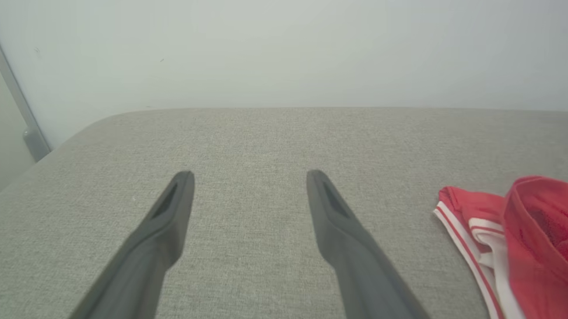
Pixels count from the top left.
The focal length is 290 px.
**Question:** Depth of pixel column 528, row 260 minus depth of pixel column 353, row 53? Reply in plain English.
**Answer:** I'd say -41.6cm.

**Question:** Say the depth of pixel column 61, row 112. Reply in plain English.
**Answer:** It's 71.0cm away.

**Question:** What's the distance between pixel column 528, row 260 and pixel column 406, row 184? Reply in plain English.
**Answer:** The distance is about 12.3cm.

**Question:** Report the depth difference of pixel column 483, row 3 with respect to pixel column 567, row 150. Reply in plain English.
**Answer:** It's 19.3cm deeper.

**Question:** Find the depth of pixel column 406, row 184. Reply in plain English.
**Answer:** Somewhere near 29.2cm.

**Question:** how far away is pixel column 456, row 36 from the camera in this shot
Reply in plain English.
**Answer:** Estimated at 56.9cm.

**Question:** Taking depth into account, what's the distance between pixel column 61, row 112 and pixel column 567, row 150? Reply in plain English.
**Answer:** ~100.9cm

